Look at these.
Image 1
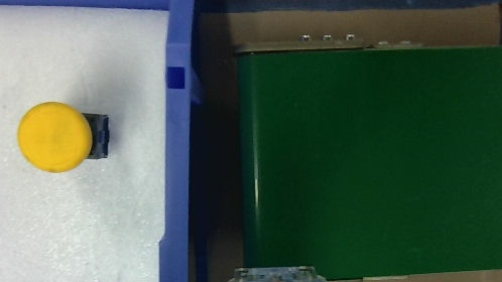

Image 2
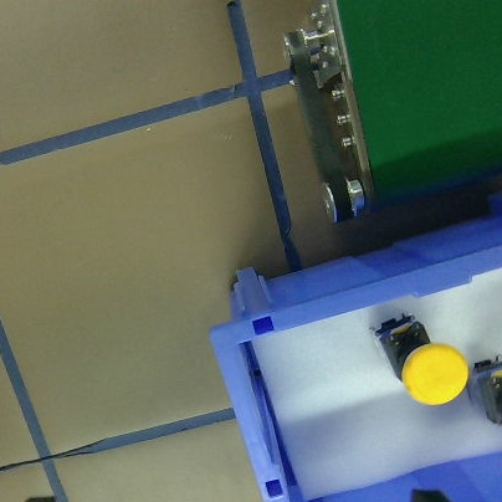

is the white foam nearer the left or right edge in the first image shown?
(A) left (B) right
A
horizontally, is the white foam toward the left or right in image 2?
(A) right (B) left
A
